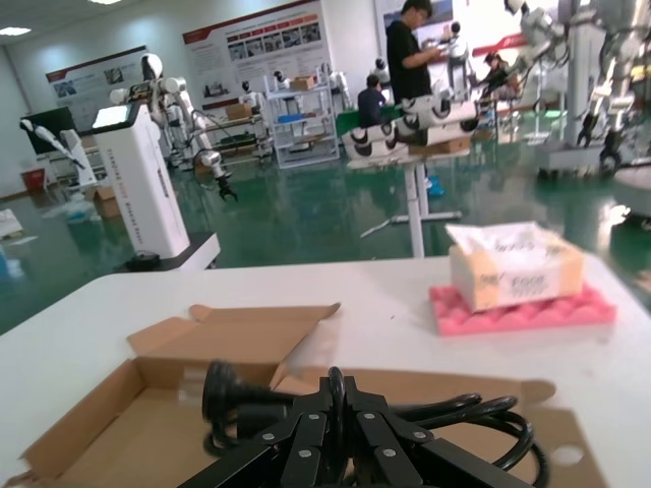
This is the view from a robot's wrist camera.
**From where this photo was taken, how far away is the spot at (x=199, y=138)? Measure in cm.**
252.7 centimetres

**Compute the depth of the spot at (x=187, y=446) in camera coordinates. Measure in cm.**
45.6 centimetres

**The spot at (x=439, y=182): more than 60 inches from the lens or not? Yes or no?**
yes

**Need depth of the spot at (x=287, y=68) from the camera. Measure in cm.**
561.2 centimetres

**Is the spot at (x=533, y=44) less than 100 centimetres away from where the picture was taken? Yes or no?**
no

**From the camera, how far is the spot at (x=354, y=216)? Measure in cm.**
333.5 centimetres

